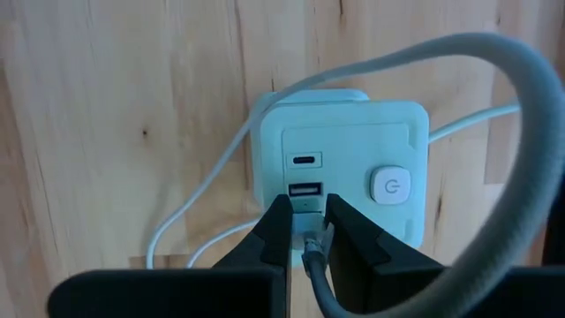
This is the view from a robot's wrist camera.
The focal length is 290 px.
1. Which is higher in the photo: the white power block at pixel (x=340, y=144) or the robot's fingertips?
the white power block at pixel (x=340, y=144)
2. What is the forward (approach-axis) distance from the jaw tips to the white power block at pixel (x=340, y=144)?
0.8 centimetres
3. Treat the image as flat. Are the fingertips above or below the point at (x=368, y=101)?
below
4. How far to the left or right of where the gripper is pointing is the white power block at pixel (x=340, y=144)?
1.1 centimetres right
